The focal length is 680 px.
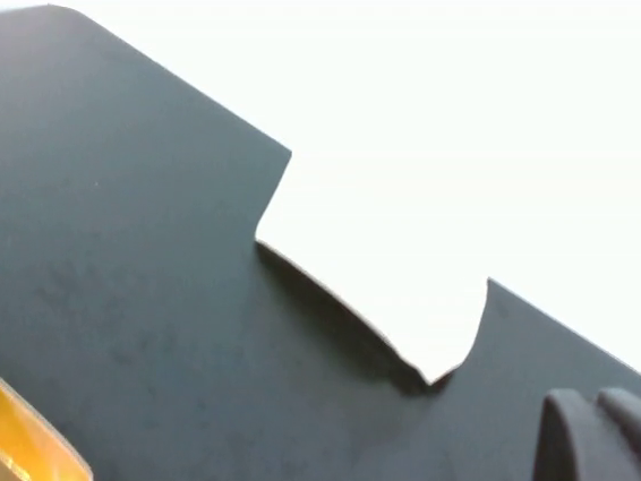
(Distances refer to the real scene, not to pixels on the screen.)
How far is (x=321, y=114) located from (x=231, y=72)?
11.8 cm

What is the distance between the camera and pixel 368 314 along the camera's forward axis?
1.753 ft

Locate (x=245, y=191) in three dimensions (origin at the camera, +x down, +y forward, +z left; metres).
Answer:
(-0.044, 0.612, 0.068)

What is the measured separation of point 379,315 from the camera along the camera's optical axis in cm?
53.6

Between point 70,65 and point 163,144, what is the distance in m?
0.129

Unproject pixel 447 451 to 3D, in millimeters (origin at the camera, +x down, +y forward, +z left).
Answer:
(148, 479, -89)

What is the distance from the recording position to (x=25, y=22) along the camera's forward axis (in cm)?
68.1

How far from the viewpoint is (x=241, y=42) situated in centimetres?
76.4

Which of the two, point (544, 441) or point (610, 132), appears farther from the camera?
point (610, 132)

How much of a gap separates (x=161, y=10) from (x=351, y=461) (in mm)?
579

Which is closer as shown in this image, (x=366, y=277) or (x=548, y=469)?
(x=548, y=469)

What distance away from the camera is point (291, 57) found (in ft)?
2.423

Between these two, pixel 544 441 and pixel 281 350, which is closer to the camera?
pixel 544 441

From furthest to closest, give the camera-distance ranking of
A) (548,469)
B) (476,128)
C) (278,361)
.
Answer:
1. (476,128)
2. (278,361)
3. (548,469)

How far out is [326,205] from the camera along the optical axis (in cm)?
60.3

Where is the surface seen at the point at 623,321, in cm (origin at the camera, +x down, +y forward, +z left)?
(7.7, 64.9, -28.4)

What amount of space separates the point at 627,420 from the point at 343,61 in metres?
0.644

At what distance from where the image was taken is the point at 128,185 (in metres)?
0.564

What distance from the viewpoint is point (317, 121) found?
2.467 feet

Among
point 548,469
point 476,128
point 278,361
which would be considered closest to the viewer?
point 548,469

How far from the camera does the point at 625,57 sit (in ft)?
1.861

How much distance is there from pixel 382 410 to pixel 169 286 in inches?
7.03

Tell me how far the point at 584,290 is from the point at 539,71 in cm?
21.1
